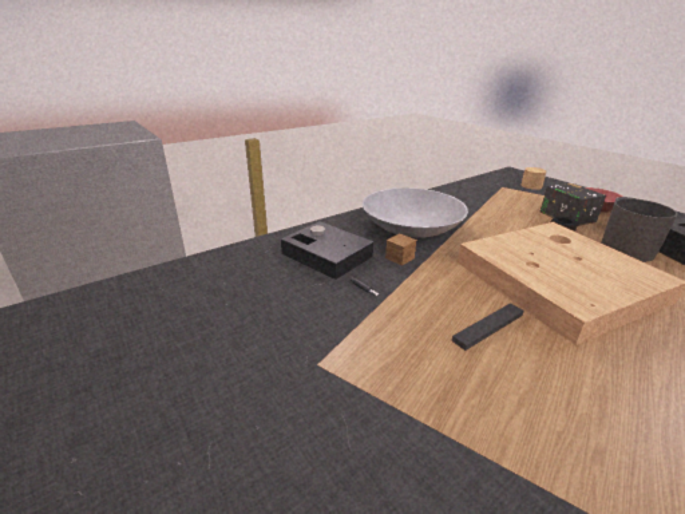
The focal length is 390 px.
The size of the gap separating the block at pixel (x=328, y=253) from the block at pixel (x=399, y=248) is 1.9 cm.
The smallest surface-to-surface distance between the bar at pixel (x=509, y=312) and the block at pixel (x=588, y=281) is 1.1 cm.
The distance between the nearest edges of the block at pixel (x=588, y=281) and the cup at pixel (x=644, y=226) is 4.7 cm.
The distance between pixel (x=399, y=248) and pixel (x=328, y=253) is 10.3 cm.
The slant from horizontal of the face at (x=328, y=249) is 0 deg.
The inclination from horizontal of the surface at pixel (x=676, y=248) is 90 deg.
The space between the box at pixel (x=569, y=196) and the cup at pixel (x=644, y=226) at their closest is 5.6 cm.
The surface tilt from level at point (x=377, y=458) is 0 deg.
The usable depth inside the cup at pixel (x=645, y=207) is 7.1 cm.
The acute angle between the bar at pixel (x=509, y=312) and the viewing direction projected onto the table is 54 deg.
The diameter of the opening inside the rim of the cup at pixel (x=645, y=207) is 7.4 cm.
